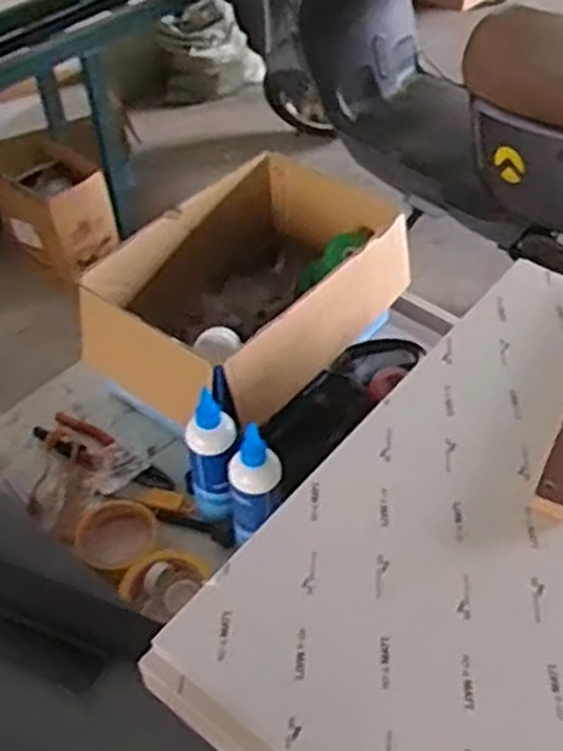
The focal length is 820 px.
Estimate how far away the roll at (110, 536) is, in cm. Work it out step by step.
Edge pixels: (73, 536), (158, 536)
Real size ≈ 8.6 cm
Apparent size = 158 − 73 = 85 px
Distance from the camera = focal length × real size ÷ apparent size = 820 × 8.6 ÷ 85 = 83.0 cm
